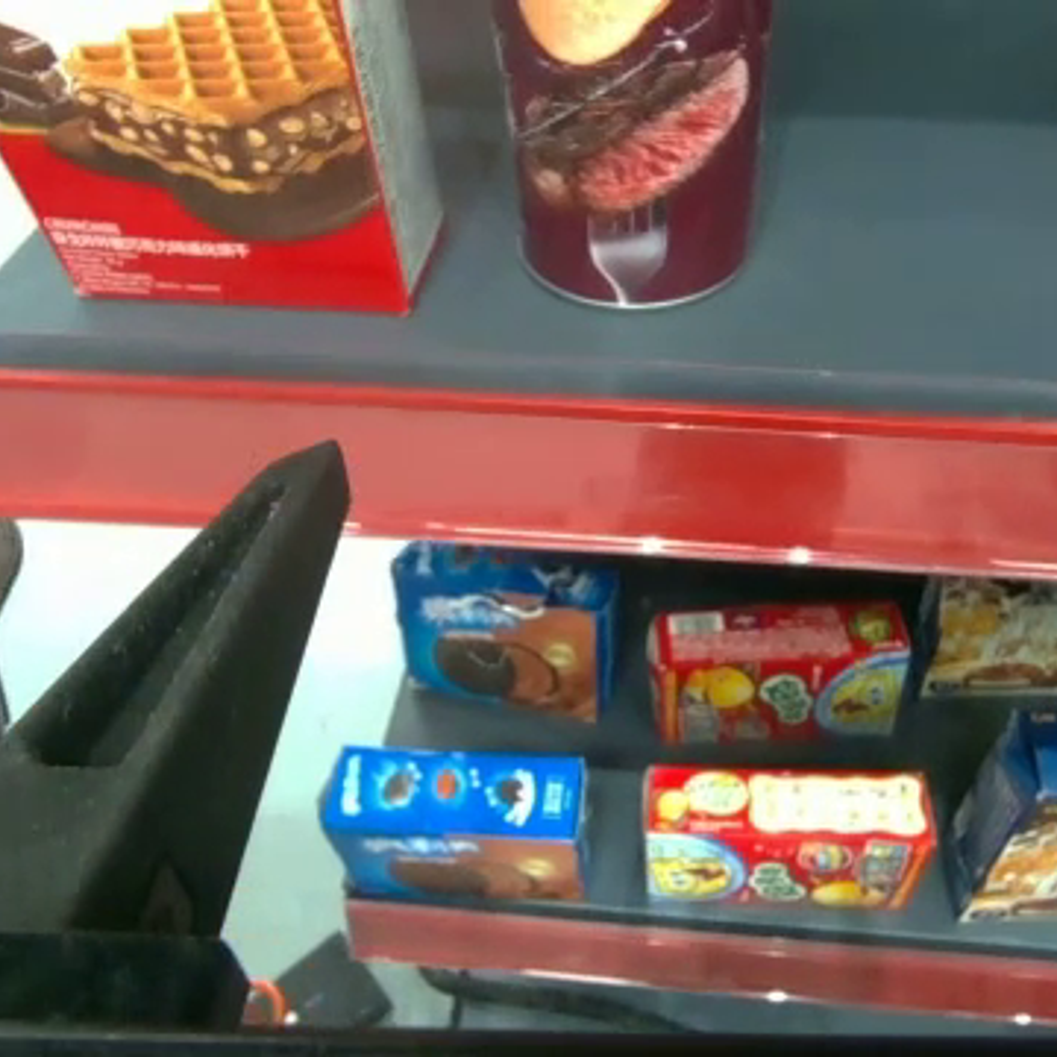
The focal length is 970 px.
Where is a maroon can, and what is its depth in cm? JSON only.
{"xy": [632, 71], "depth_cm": 21.2}
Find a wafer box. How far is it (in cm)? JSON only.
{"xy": [209, 130], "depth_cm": 22.2}
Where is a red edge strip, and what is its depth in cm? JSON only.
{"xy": [679, 958], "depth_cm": 55.2}
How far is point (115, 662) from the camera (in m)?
0.087
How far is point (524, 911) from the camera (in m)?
0.545
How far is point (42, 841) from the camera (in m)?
0.072
